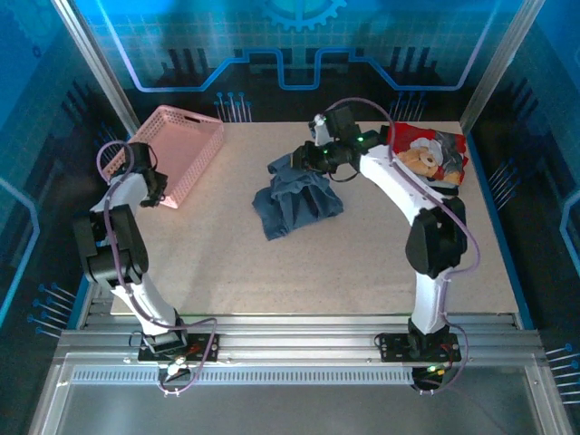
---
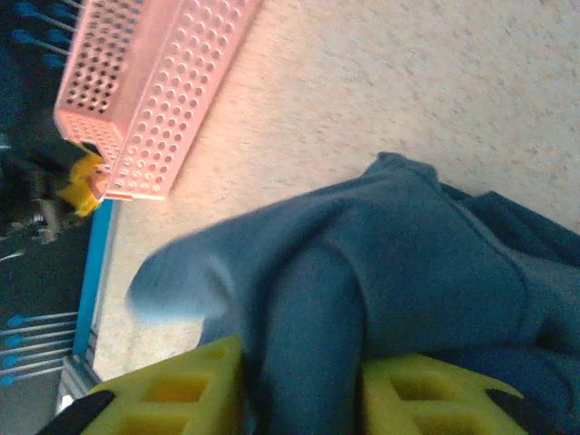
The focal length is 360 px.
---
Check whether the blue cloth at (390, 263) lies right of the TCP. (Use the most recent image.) Yes.
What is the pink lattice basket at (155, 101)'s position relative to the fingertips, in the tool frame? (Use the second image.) 152 millimeters to the left / 19 millimeters up / 335 millimeters forward.
